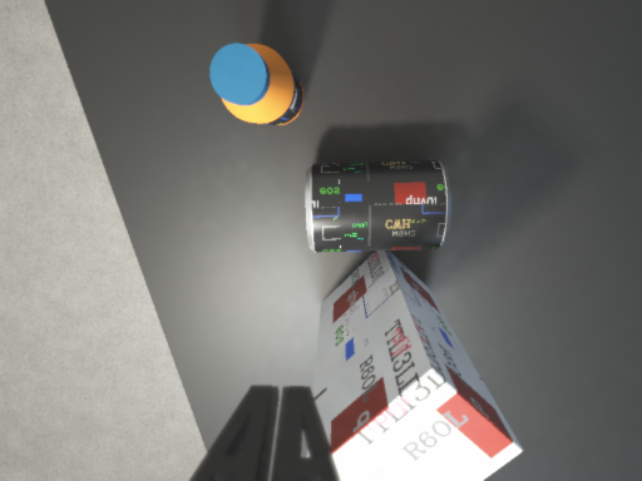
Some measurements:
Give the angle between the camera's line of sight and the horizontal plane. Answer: 74°.
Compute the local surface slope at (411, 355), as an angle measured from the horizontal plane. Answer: 90°.
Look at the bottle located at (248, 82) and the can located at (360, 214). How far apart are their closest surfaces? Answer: 40 millimeters.
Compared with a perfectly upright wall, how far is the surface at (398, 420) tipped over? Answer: 90°.
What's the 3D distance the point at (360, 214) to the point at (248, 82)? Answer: 128 millimeters.
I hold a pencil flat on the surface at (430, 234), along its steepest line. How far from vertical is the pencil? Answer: 61°.
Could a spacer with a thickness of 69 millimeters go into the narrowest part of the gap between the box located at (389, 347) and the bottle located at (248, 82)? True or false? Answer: True.
